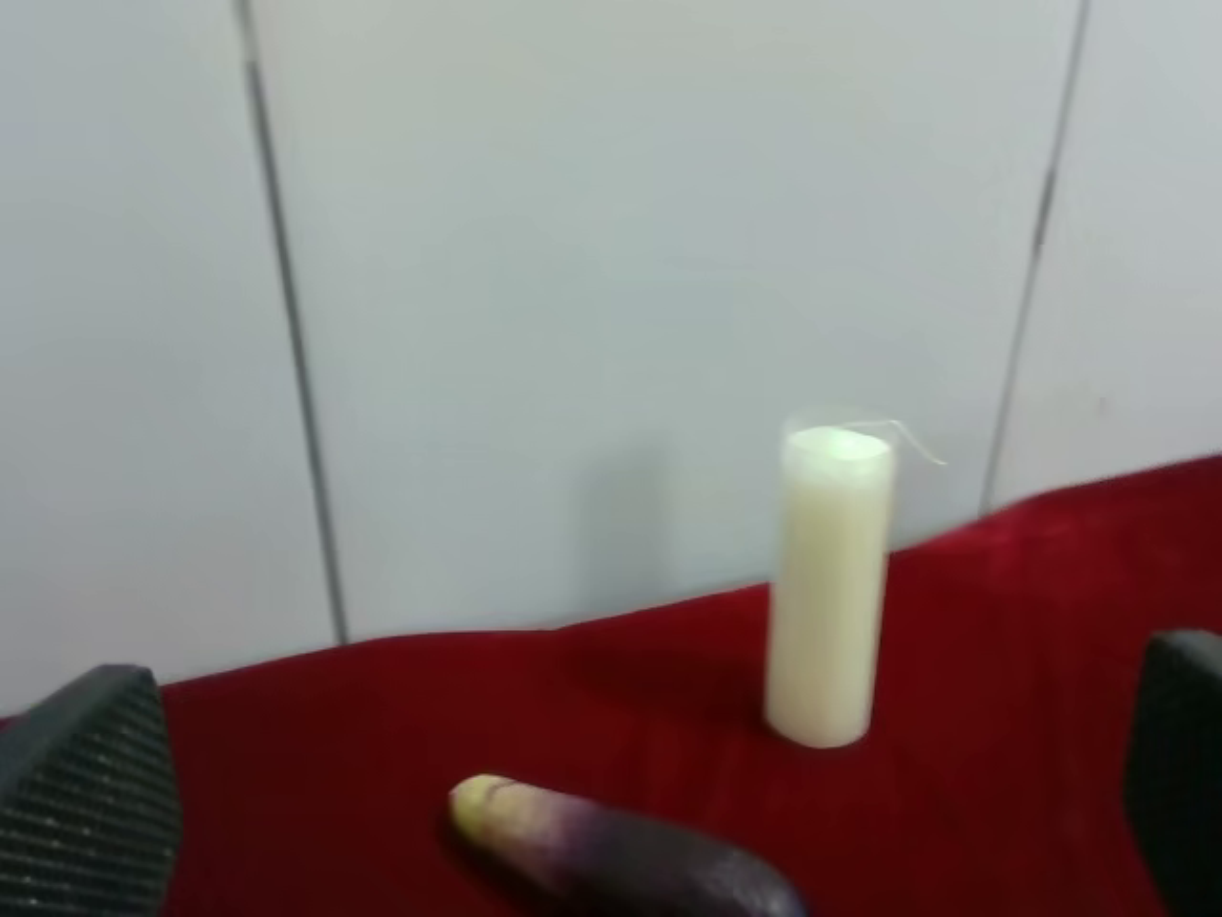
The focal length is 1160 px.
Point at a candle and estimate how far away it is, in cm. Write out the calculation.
Position in the image: (837, 469)
Endpoints: (775, 582), (884, 590)
Span in pixels = √((884 - 775)² + (590 - 582)²) = 109 px
True span ≈ 4.7 cm
Depth = focal length × true span / span in pixels = 1160 × 4.7 / 109 = 50.0 cm
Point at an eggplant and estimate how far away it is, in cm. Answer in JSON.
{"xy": [608, 860], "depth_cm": 43.7}
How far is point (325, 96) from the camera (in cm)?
46.2
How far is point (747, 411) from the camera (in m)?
0.62
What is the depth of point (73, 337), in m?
0.47
